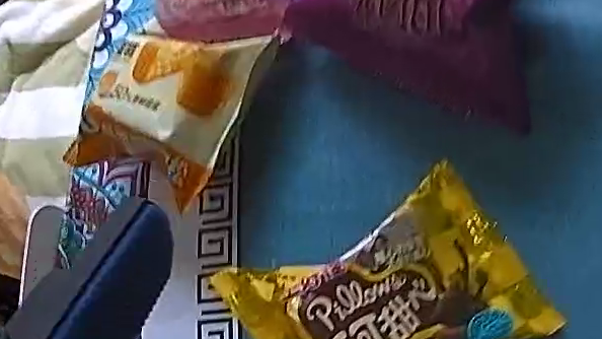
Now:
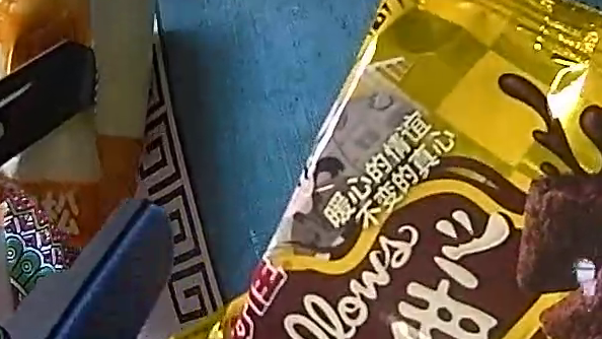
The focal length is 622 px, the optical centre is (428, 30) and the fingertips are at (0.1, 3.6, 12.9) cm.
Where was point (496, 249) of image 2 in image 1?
[430, 300]
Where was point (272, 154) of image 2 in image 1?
[300, 217]
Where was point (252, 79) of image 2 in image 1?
[300, 175]
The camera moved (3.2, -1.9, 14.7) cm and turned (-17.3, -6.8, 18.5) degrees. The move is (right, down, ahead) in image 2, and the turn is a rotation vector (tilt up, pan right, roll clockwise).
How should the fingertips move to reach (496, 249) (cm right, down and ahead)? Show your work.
Match in image 1: (430, 300)
Lens distortion: too large to triangulate
Estimated depth ≈ 9.0 cm
Right of the camera = (x − centre x) × depth / focal length = (496 − 428) × 9.0 / 622 = 1.0 cm
Down from the camera = (y − centre y) × depth / focal length = (249 − 30) × 9.0 / 622 = 3.2 cm
From the fingertips = (right, down, depth) − fingertips = (1.0, 3.2, 9.0) − (0.1, 3.6, 12.9) = (0.9, -0.4, -3.9) cm
Is that point where the fingertips would close? maybe
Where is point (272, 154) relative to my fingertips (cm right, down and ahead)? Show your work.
Match in image 1: (300, 217)
Lens distortion: small
Corrected for the turn = (300, 217) rotated by (17.3, 6.8, -18.5) degrees = (412, 43)
Parallax in x = 412 − 272 = 140 px
Pixels from centre = 412 − 428 = -16 px
Depth = (focal length × move right − pixels from centre × move ahead) / parallax = (622 × 3.2 − (-16) × 14.7) / 140 = (1990.4 − (-235.2)) / 140 = 2225.6 / 140 = 15.9 cm
Right of the camera ≈ -4.1 cm
Down from the camera ≈ 3.3 cm
From the fingertips = (right, down, depth) − fingertips = (-4.1, 3.3, 15.9) − (0.1, 3.6, 12.9) = (-4.2, -0.3, 3.0) cm
Is that point where the fingertips would close? no
